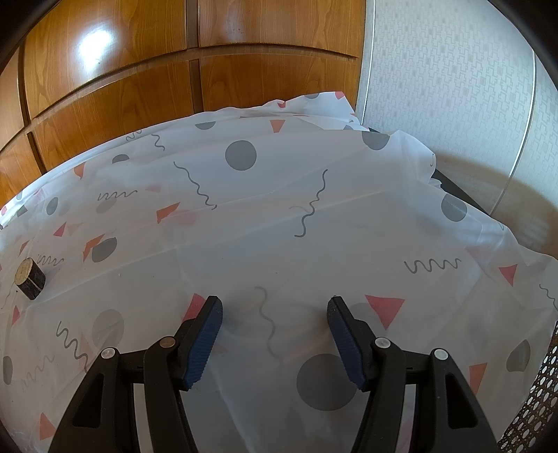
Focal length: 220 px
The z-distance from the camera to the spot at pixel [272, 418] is 7.8 centimetres.
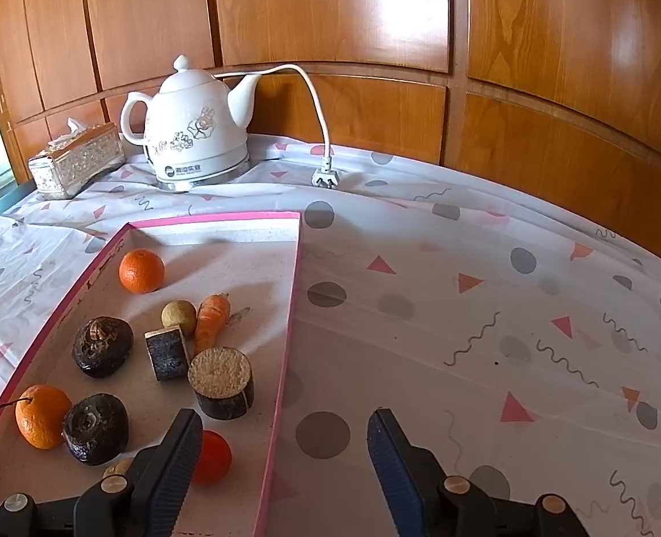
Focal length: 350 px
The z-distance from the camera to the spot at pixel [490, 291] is 30.2 centimetres.
